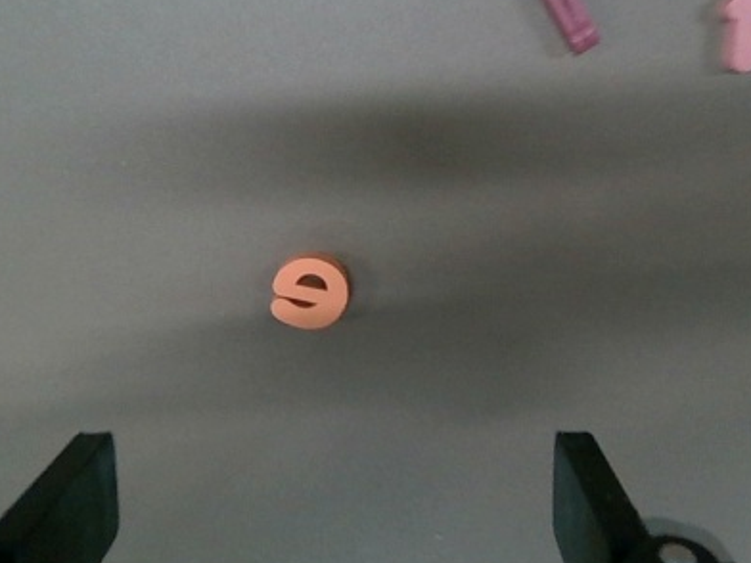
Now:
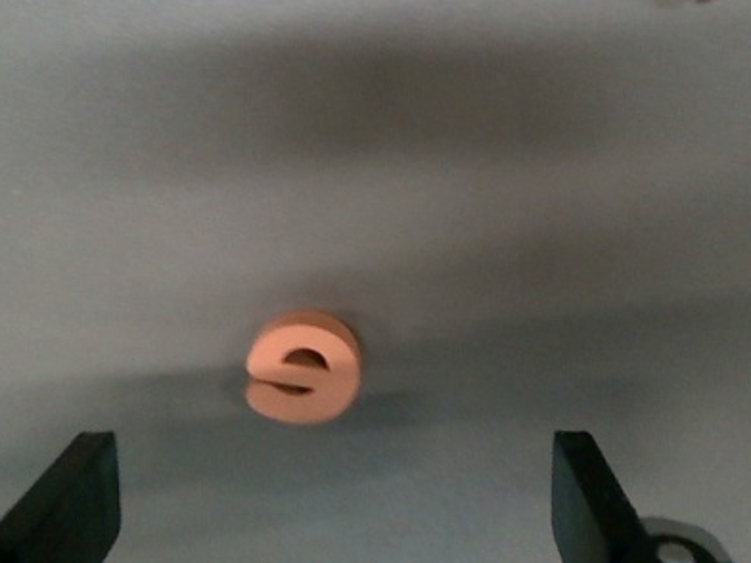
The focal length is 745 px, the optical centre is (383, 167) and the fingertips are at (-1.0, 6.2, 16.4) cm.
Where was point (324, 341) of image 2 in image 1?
[325, 270]
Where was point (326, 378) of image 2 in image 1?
[325, 295]
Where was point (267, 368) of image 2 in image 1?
[285, 288]
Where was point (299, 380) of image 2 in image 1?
[307, 296]
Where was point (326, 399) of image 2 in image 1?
[325, 311]
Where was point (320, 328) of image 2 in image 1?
[324, 261]
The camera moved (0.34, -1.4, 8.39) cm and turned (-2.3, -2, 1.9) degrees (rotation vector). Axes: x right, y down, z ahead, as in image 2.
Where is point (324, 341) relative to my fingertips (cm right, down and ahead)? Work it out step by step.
In image 1: (325, 270)
Lens distortion: small
Corrected for the turn = (325, 270) rotated by (2.3, 2, -1.9) degrees = (354, 241)
Shift in y = 241 − 341 = -100 px
Pixels from centre = 241 − 167 = 74 px
Depth = (focal length × move down − pixels from centre × move ahead) ÷ shift = (745 × (-1.4) − 74 × 8.39) ÷ (-100) = (-1043 − 620.86) ÷ (-100) = -1663.86 ÷ (-100) = 16.6 cm
Right of the camera = (x − centre x) × depth ÷ focal length = (324 − 383) × 16.6 ÷ 745 = -1.3 cm
Down from the camera = (y − centre y) × depth ÷ focal length = (341 − 167) × 16.6 ÷ 745 = 3.9 cm
Offset = (right, down, depth) − fingertips = (-1.3, 3.9, 16.6) − (-1.0, 6.2, 16.4) = (-0.3, -2.3, 0.2) cm
Would the fingertips close on that exact spot? no
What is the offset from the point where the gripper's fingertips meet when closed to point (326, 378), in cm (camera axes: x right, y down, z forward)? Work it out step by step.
In image 1: (325, 295)
Lens distortion: small
Corrected for the turn = (325, 295) rotated by (2.3, 2, -1.9) degrees = (355, 266)
Shift in y = 266 − 378 = -112 px
Pixels from centre = 266 − 167 = 99 px
Depth = (focal length × move down − pixels from centre × move ahead) ÷ shift = (745 × (-1.4) − 99 × 8.39) ÷ (-112) = (-1043 − 830.61) ÷ (-112) = -1873.61 ÷ (-112) = 16.7 cm
Right of the camera = (x − centre x) × depth ÷ focal length = (326 − 383) × 16.7 ÷ 745 = -1.3 cm
Down from the camera = (y − centre y) × depth ÷ focal length = (378 − 167) × 16.7 ÷ 745 = 4.7 cm
Offset = (right, down, depth) − fingertips = (-1.3, 4.7, 16.7) − (-1.0, 6.2, 16.4) = (-0.3, -1.5, 0.3) cm
Would the fingertips close on that exact spot? maybe
